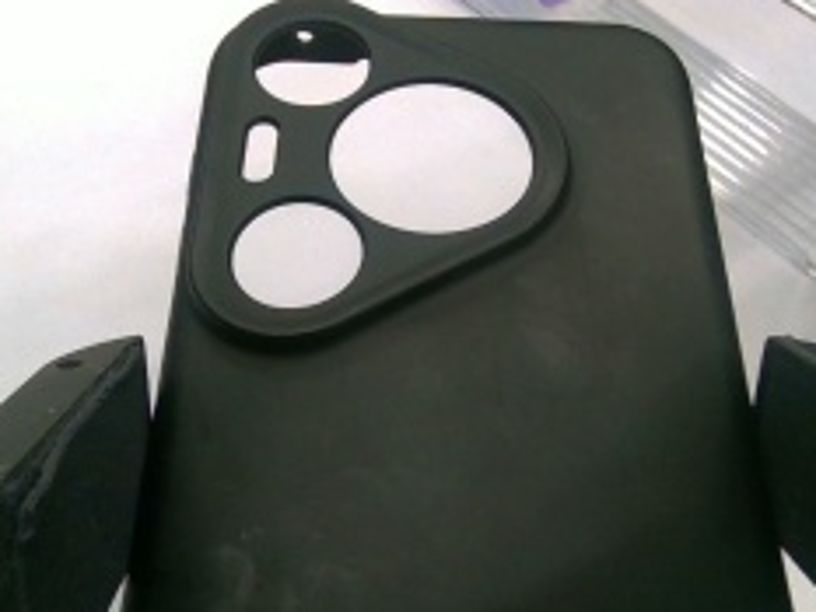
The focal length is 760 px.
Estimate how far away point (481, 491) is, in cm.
9.0
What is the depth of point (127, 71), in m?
0.26
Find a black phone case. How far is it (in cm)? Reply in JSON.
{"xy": [460, 596], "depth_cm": 8.6}
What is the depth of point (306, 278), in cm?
22.7
